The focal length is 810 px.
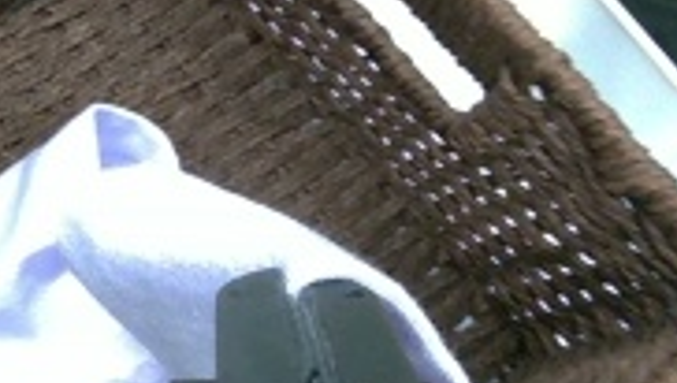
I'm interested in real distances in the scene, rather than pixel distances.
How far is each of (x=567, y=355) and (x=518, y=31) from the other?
118mm

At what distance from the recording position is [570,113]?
0.235 meters

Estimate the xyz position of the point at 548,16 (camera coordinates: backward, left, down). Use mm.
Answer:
(-333, -78, -65)

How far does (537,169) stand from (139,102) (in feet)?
0.508

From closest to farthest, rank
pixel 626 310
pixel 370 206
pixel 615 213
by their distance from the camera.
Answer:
pixel 615 213, pixel 626 310, pixel 370 206

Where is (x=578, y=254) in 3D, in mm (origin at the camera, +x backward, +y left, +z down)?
(-264, -73, 21)

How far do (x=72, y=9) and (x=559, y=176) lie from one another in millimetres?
201

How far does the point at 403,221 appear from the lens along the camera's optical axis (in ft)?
1.090

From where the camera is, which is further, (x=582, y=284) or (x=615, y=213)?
(x=582, y=284)

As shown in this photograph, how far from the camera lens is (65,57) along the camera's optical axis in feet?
1.046

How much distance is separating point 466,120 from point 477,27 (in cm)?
3.5

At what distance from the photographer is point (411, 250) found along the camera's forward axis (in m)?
0.328

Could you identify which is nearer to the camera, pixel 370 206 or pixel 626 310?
pixel 626 310

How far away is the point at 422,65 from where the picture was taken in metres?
0.299

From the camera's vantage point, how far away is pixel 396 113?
0.978ft

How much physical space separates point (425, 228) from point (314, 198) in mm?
45

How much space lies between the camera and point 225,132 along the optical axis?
325mm

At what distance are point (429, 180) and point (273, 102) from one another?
75 millimetres

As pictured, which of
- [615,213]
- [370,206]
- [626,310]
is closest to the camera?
[615,213]

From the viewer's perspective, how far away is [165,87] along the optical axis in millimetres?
326

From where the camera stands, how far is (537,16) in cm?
33.7

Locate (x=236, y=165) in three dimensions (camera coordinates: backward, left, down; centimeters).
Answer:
(-32.1, 4.2, -1.0)
